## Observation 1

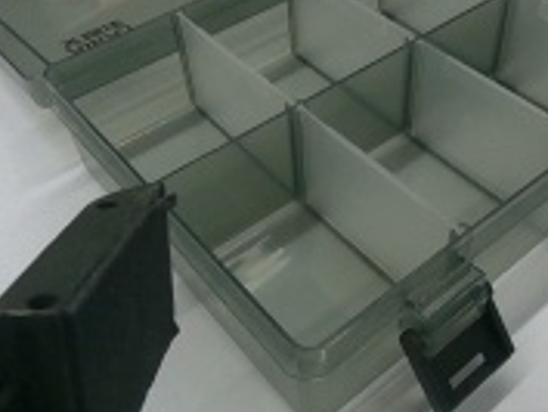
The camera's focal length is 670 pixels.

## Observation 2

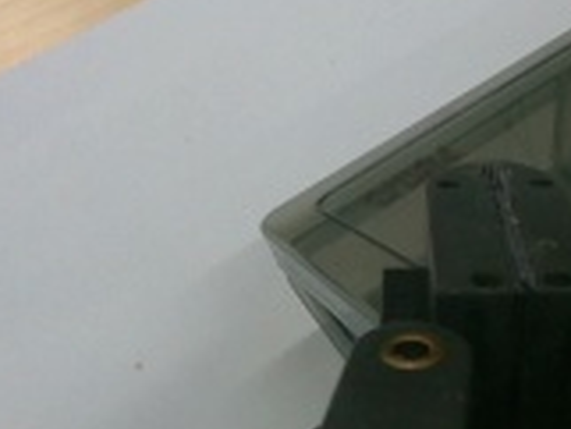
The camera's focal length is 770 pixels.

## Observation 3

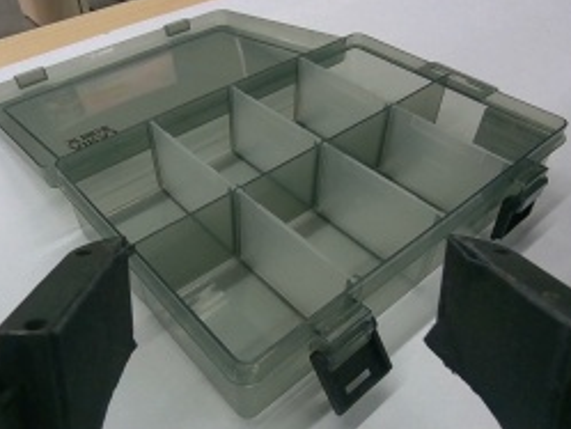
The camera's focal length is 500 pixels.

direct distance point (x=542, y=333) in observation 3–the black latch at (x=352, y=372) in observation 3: 102mm
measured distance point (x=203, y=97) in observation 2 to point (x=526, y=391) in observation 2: 246mm
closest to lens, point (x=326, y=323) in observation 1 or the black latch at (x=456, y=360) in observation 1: the black latch at (x=456, y=360) in observation 1
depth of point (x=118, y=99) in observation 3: 312mm
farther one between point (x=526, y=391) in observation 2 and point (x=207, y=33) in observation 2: point (x=207, y=33) in observation 2
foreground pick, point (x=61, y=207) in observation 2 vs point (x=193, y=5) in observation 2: point (x=61, y=207) in observation 2
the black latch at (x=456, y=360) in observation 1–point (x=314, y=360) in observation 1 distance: 40mm
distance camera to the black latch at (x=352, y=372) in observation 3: 168mm
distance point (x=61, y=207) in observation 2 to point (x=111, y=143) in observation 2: 31mm
